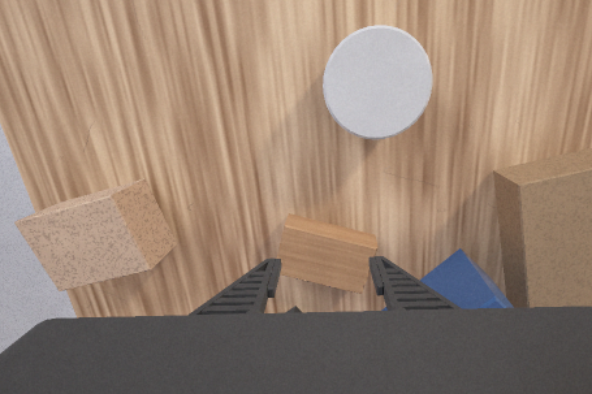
Query: How far away from the viewer does the box at (566, 230) sit? Report lengths in mm.
Result: 161 mm
Query: In the wrist view, how should the gripper be shifted to sit in line with the cylinder? Report lengths in mm.
Result: 25 mm to the right, 74 mm up
Query: Determine the left-right offset of the box at (99, 236) from the fingertips. Report lengths in mm.
Result: 127 mm to the left
Query: What is the forward (approach-axis) distance from the jaw tips to the box at (99, 236)? Report lengths in mm.
Result: 44 mm
Query: Calculate the end-effector-frame translation, excluding approach, that aligns the gripper with point (437, 90). Report lengths in mm.
Result: 64 mm to the right, 71 mm up
Query: Estimate depth: the block at (325, 254). Report lengths in mm.
Result: 182 mm
Query: Approach-axis distance from fingertips to the cylinder, please. Report lengths in mm.
Result: 31 mm
